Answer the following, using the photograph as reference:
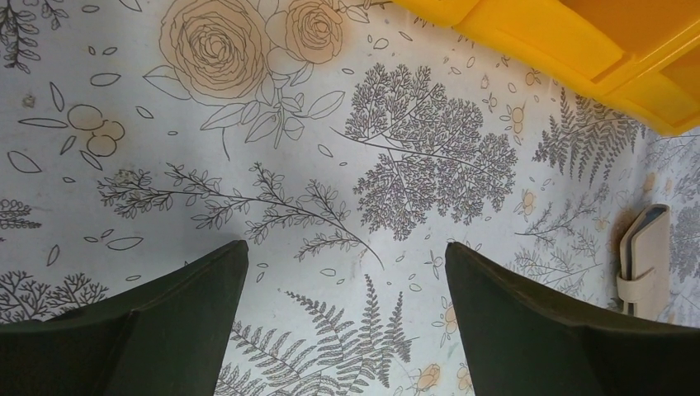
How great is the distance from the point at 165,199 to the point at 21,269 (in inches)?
1.90

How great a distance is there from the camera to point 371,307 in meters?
0.19

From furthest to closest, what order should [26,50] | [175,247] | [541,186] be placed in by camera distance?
[541,186] > [175,247] > [26,50]

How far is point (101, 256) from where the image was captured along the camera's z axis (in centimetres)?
12.6

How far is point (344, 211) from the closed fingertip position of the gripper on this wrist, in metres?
0.03

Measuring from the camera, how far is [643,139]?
1.013ft

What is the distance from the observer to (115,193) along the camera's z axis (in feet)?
0.41

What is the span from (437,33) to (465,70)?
0.090 ft

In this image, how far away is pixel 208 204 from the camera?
0.14 m

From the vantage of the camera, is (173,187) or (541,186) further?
(541,186)

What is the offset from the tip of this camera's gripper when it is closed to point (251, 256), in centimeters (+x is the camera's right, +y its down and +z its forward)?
(-4.1, 0.5, 0.4)

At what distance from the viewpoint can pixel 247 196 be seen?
14.8 cm

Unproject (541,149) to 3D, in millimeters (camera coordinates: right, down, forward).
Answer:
(128, -35, 239)

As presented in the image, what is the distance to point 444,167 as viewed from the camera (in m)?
0.20

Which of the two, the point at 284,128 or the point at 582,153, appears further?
the point at 582,153

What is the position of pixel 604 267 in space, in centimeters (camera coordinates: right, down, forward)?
(22.9, 6.0, 31.9)

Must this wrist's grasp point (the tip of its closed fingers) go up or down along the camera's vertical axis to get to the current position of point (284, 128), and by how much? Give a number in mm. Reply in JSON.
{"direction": "up", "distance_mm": 50}

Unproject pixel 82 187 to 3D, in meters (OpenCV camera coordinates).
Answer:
(-0.092, -0.005, 0.119)

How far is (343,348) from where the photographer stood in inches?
7.41

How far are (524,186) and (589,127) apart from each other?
8.1 cm

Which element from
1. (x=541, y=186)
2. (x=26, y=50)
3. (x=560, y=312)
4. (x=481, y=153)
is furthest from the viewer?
(x=541, y=186)

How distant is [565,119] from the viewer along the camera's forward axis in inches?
9.70

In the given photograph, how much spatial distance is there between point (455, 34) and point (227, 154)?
0.13 metres

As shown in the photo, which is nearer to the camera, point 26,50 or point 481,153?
point 26,50

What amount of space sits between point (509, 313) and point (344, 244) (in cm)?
9.7

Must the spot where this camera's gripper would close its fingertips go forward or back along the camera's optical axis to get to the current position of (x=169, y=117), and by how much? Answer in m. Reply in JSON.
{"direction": "back", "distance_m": 0.021}
